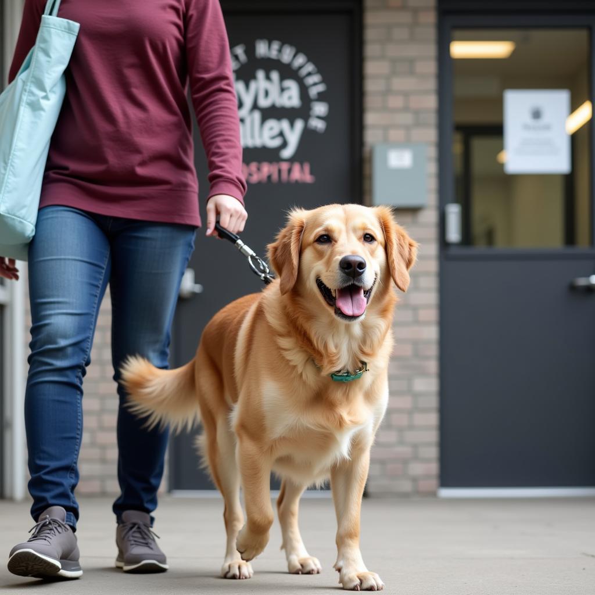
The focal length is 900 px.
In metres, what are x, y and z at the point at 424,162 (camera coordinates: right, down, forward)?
(0.73, -0.78, 5.21)

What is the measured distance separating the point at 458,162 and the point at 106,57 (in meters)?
3.12

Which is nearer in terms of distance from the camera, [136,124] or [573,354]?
[136,124]

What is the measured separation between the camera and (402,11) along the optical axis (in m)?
5.25

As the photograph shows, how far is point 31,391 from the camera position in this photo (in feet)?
8.37

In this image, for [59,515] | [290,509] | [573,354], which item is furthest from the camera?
[573,354]

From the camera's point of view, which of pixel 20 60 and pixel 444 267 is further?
pixel 444 267

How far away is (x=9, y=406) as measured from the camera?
17.0 feet

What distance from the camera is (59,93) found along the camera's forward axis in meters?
2.72

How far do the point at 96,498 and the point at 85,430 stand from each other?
1.27ft

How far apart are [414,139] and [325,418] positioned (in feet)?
10.0

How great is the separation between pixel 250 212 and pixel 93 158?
2618mm

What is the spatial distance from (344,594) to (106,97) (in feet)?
5.28

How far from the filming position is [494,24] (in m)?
5.37

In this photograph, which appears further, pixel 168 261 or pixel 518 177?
pixel 518 177

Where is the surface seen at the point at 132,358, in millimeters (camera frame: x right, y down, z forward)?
(-521, 192, 2854)

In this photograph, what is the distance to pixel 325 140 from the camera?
5.38 metres

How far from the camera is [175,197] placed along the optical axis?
281 cm

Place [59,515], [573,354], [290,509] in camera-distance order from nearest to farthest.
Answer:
[59,515] < [290,509] < [573,354]

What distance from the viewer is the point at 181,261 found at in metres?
2.88

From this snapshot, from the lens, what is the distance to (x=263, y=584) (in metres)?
2.64

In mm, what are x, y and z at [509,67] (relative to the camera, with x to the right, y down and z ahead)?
(1279, -1388, 5449)

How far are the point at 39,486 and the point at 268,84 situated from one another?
343 centimetres
